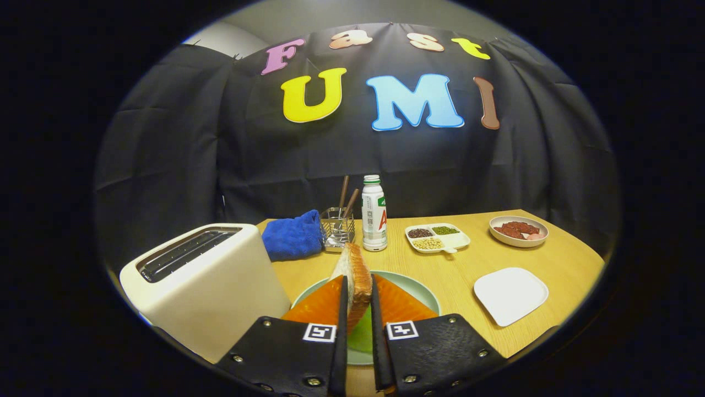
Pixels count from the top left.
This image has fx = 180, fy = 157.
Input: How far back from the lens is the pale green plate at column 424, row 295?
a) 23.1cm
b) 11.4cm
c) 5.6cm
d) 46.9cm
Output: a)
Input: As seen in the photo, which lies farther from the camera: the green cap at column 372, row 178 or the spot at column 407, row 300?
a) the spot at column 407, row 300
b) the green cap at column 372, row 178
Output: b)
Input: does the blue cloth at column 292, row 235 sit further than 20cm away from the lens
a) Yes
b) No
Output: a)
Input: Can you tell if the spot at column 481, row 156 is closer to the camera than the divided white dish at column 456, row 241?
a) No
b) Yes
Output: a)
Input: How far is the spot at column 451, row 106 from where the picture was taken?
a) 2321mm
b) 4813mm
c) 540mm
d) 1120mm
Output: c)
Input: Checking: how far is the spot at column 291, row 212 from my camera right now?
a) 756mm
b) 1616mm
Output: a)
